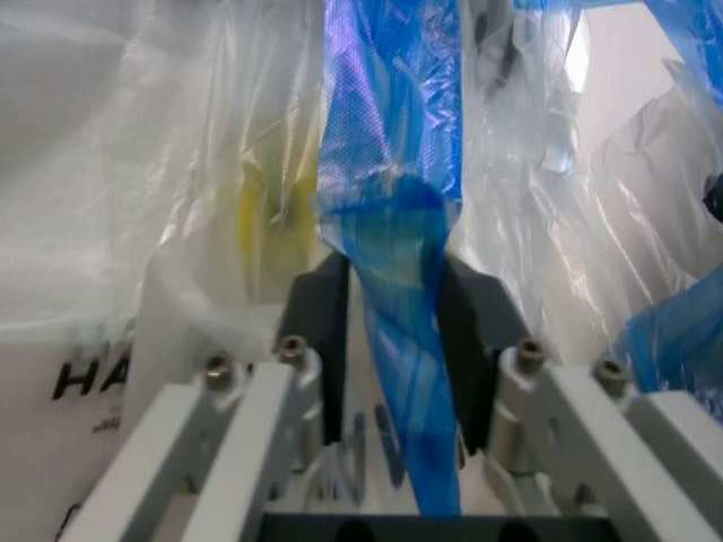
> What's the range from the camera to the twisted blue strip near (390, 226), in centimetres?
11.5 cm
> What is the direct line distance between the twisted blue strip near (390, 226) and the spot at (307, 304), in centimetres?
3.2 cm
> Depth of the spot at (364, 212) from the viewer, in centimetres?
11.5 cm
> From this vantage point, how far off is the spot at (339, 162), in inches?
4.6 in
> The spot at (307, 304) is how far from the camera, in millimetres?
106 mm
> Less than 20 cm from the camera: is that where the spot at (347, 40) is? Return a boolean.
true
